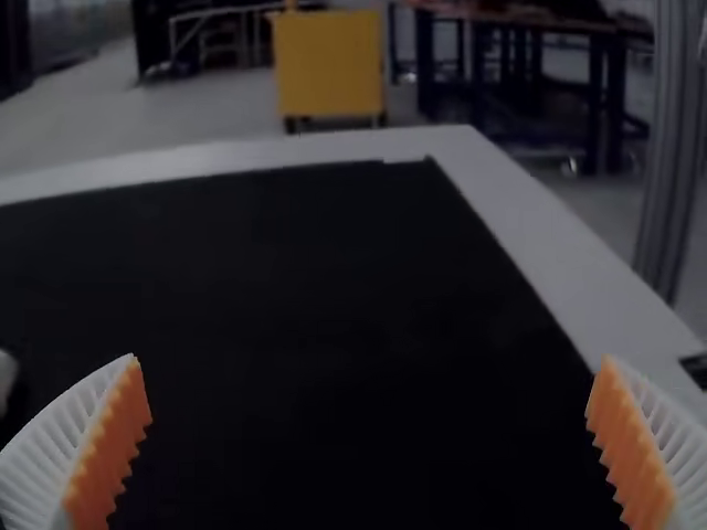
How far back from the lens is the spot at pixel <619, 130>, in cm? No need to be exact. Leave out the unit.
391
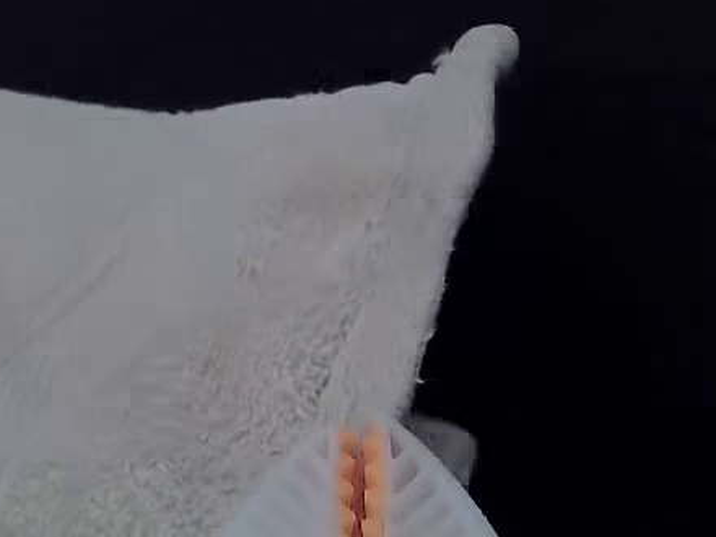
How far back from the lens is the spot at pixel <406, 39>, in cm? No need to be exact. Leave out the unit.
22
